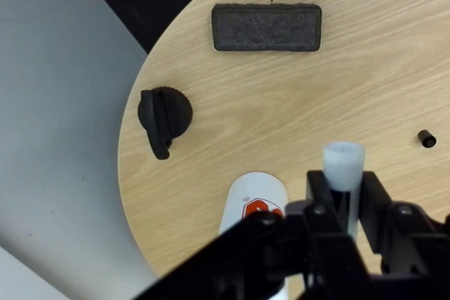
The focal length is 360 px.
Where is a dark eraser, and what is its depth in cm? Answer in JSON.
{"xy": [251, 26], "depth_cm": 40.5}
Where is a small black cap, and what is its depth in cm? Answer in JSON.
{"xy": [426, 138], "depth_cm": 47.3}
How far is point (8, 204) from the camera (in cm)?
49.2
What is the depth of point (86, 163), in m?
0.660
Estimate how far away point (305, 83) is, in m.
0.461
